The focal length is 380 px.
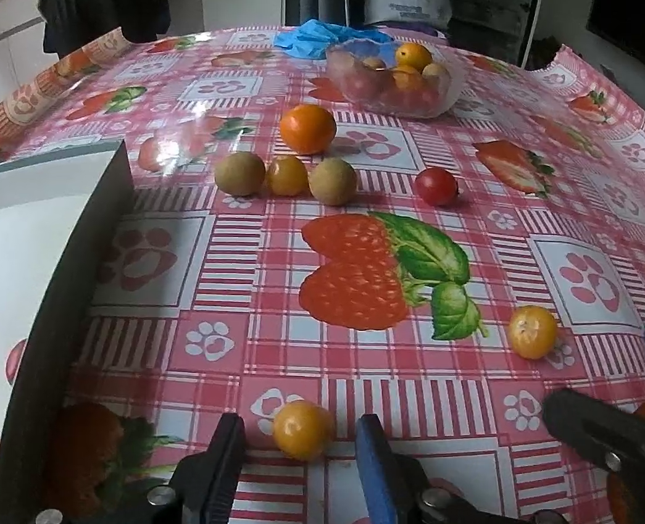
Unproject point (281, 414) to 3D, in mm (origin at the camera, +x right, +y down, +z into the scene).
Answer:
(-12, 46, 108)

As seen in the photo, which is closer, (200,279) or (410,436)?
(410,436)

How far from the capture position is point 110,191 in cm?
17.4

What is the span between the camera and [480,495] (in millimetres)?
105

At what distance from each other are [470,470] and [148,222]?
0.631 ft

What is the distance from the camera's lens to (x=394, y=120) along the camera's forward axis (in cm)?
30.2

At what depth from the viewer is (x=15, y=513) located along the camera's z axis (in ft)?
0.220

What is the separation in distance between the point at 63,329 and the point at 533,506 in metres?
0.191

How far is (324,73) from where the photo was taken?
15.11 inches

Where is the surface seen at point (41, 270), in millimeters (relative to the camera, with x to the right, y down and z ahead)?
(-145, -2, 160)

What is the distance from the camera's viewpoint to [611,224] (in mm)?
240

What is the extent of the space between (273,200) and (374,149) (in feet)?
0.308

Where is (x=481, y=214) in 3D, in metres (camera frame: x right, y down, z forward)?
(0.097, -0.032, 0.218)

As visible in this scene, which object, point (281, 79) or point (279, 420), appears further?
point (281, 79)

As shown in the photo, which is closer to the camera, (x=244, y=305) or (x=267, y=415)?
(x=267, y=415)

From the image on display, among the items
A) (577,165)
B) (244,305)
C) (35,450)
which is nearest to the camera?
(35,450)

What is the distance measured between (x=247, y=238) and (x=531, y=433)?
0.156 meters

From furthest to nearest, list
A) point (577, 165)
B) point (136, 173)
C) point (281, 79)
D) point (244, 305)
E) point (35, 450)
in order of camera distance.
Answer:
point (281, 79) > point (577, 165) > point (136, 173) > point (244, 305) > point (35, 450)

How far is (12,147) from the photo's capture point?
10.79 inches

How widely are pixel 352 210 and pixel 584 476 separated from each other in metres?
0.172

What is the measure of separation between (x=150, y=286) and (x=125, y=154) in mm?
90

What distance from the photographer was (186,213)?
0.198m

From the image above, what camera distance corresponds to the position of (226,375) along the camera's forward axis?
0.133 m
